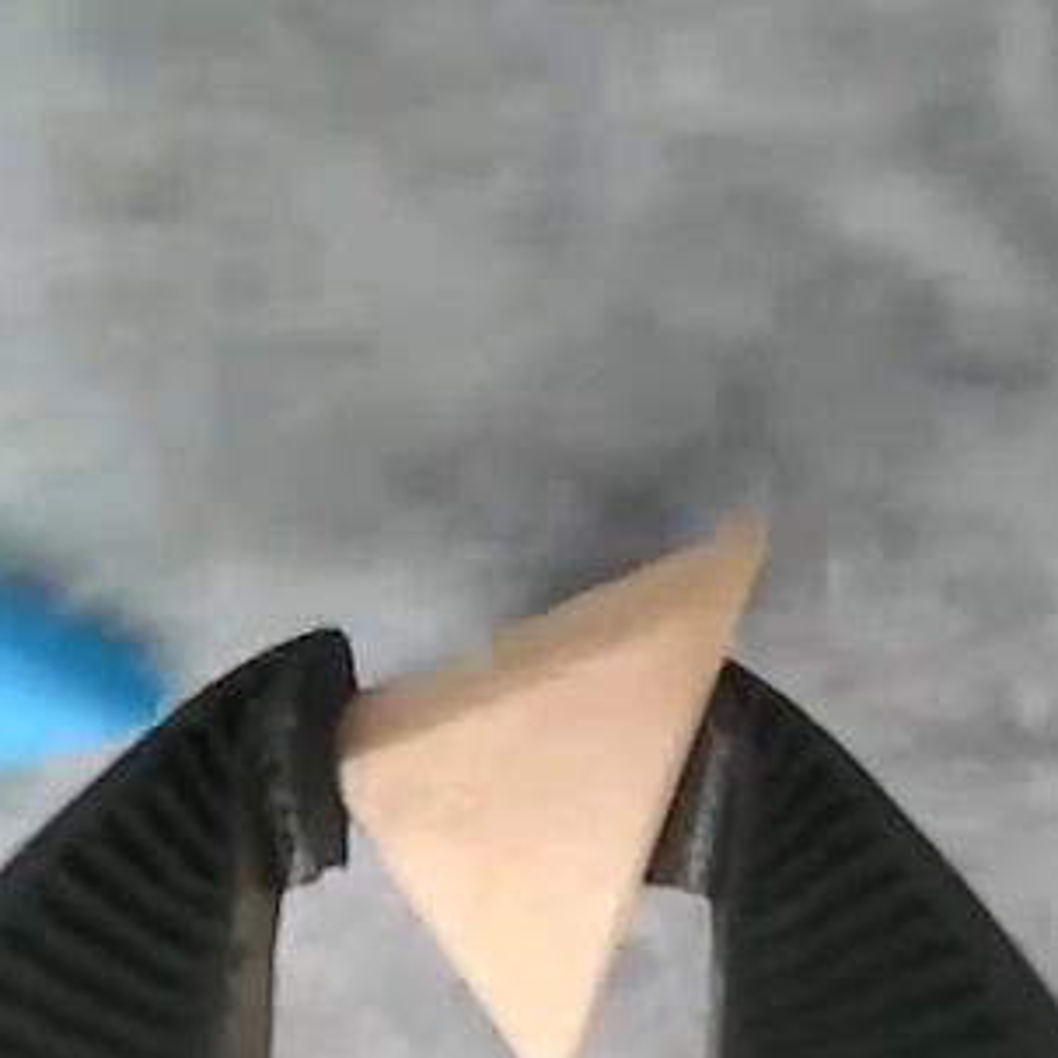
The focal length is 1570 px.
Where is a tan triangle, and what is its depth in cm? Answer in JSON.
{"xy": [515, 776], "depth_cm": 11.4}
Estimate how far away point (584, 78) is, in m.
0.118
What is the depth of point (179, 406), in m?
0.131
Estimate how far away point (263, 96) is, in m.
0.120
